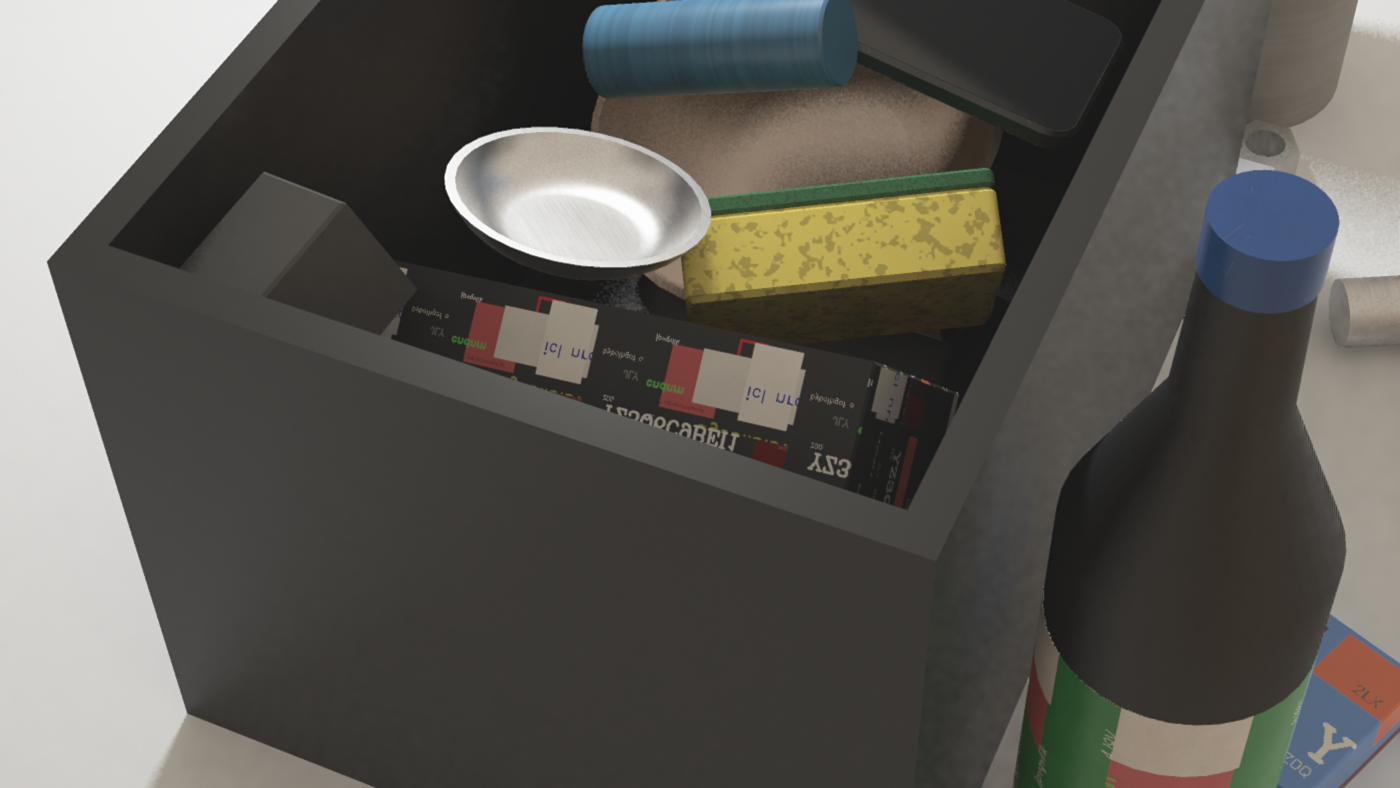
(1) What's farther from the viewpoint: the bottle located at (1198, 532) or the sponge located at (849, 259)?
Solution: The sponge.
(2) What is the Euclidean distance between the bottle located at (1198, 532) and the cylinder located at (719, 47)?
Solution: 27.5 centimetres.
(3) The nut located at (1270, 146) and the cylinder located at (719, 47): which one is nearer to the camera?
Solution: The cylinder.
